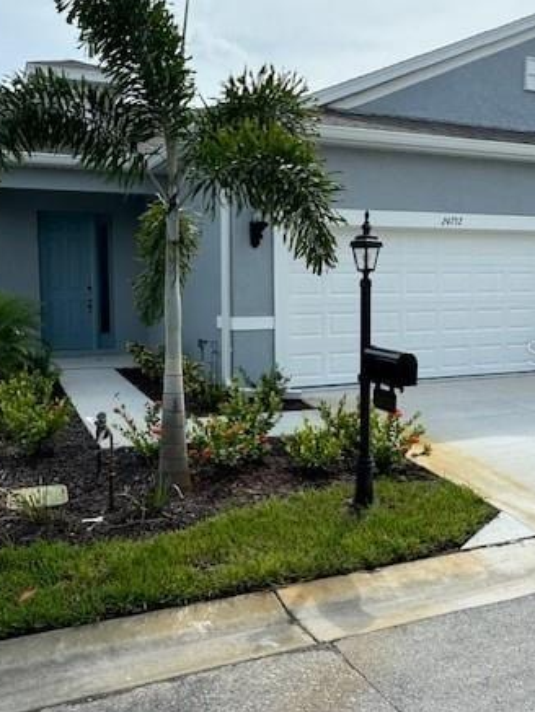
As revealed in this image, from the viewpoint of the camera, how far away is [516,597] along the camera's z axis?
3925 mm

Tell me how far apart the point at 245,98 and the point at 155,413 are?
275 centimetres

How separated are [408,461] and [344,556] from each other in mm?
1967

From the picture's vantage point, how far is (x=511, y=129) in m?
11.1

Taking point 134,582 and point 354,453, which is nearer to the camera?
point 134,582

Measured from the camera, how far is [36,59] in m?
14.1

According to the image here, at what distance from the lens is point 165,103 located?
5.16m

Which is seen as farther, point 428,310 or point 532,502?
point 428,310

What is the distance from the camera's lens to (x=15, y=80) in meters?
5.21

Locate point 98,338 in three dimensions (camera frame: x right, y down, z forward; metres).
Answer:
(-3.02, -0.32, 12.85)

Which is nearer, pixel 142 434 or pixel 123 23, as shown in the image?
pixel 123 23

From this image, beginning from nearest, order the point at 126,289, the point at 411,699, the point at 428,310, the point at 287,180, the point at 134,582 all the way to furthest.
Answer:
the point at 411,699 < the point at 134,582 < the point at 287,180 < the point at 428,310 < the point at 126,289

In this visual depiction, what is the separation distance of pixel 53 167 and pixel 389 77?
5110 millimetres

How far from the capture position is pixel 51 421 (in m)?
6.31

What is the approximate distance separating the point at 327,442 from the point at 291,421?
2013 mm

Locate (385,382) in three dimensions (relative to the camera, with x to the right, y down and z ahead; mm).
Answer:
(778, 171, 4659)

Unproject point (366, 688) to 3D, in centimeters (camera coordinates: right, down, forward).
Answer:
(42, 143, 306)

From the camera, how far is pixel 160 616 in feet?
12.2

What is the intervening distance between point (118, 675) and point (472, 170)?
846cm

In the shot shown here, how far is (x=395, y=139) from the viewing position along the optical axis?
896cm

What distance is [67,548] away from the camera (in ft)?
14.3

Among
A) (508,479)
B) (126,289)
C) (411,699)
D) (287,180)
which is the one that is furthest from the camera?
(126,289)

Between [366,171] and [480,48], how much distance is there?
359 cm
